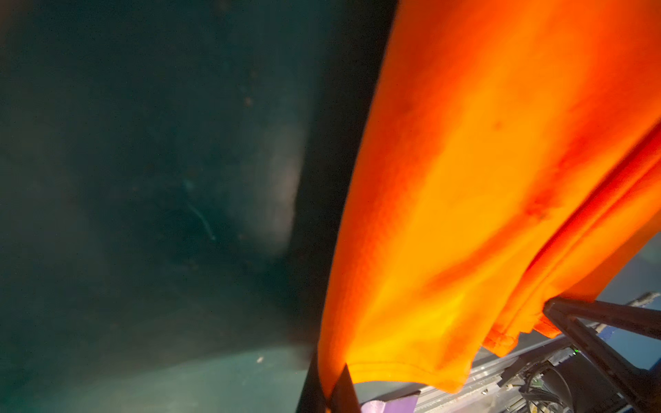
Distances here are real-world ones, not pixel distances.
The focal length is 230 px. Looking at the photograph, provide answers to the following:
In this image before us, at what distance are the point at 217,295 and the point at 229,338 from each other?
0.075 feet

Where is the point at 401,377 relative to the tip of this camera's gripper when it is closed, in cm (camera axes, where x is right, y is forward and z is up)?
(4.5, 4.1, -3.5)

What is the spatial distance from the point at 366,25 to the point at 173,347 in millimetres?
101

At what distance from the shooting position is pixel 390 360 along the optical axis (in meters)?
0.126

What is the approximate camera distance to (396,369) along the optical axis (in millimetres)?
132

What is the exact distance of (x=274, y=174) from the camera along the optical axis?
0.055m

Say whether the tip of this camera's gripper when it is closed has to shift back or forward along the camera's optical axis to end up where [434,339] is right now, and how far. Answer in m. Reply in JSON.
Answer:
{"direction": "forward", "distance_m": 0.040}

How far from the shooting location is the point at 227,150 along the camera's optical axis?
0.049 metres

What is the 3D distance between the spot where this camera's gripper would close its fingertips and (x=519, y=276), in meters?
0.112

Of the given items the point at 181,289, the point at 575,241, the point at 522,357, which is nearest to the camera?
the point at 181,289

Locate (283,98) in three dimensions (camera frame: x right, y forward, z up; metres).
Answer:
(-0.009, 0.047, 0.023)

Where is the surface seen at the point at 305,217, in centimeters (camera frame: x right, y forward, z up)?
(-0.6, 6.7, 0.1)

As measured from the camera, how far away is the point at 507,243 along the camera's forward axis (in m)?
0.095

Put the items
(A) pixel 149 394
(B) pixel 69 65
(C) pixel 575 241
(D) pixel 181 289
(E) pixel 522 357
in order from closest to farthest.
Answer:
1. (B) pixel 69 65
2. (D) pixel 181 289
3. (A) pixel 149 394
4. (C) pixel 575 241
5. (E) pixel 522 357

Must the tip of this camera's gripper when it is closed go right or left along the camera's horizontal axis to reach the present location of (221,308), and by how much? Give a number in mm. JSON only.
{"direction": "left", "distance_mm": 33}

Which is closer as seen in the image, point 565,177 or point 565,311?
point 565,177

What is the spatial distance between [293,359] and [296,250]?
65 millimetres

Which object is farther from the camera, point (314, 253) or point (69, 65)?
point (314, 253)

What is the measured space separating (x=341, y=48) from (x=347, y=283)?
59 mm

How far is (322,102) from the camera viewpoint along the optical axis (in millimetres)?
50

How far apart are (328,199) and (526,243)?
0.308 ft

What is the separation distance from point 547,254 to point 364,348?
0.108m

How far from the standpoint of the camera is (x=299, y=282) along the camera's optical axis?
0.265 ft

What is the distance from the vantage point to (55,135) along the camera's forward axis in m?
0.038

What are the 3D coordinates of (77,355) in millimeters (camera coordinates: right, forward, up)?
(-70, 65, -36)

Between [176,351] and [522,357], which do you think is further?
[522,357]

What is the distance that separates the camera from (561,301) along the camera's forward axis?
0.566 ft
